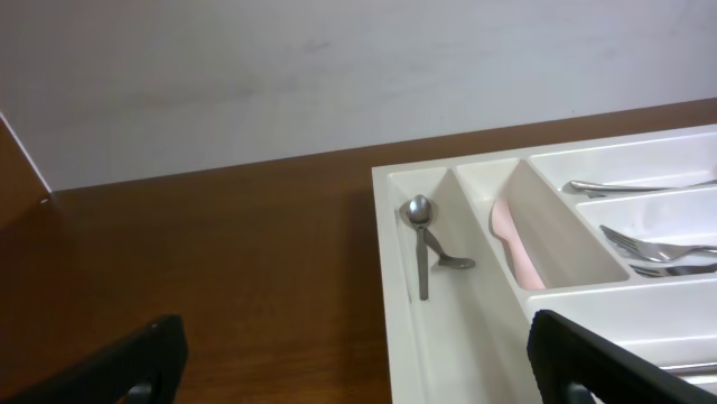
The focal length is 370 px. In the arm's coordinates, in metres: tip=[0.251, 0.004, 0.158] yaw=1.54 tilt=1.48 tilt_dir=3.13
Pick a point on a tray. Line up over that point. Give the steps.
Tray: at (456, 332)
Spot straight below the gripper: below the image
Error right in the image ≈ 0.057 m
Error up in the image ≈ 0.132 m
Image right, in the arm's axes = (cos(yaw), sin(yaw)) = (cos(1.54), sin(1.54)) = (0.031, 1.000)
Image up, in the arm's axes = (-sin(yaw), cos(yaw)) = (-1.000, 0.031)
Move = error right * image right + error up * image up = 0.057 * (0.031, 1.000) + 0.132 * (-1.000, 0.031) = (-0.130, 0.061) m
Goal = tip + move = (0.251, 0.004) + (-0.130, 0.061) = (0.121, 0.065) m
Length of the move = sqrt((-0.130)^2 + 0.061^2) = 0.144 m
Lined up to begin with (within 0.02 m)? 0.144 >= 0.02, so no
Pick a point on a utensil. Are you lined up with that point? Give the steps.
Utensil: at (655, 251)
Spot straight below the gripper: below the image
Error right in the image ≈ 0.253 m
Error up in the image ≈ 0.197 m
Image right, in the arm's axes = (cos(yaw), sin(yaw)) = (cos(1.54), sin(1.54)) = (0.031, 1.000)
Image up, in the arm's axes = (-sin(yaw), cos(yaw)) = (-1.000, 0.031)
Move = error right * image right + error up * image up = 0.253 * (0.031, 1.000) + 0.197 * (-1.000, 0.031) = (-0.189, 0.259) m
Goal = tip + move = (0.251, 0.004) + (-0.189, 0.259) = (0.062, 0.263) m
Length of the move = sqrt((-0.189)^2 + 0.259^2) = 0.321 m
Lined up (within 0.02 m)? 0.321 >= 0.02, so no
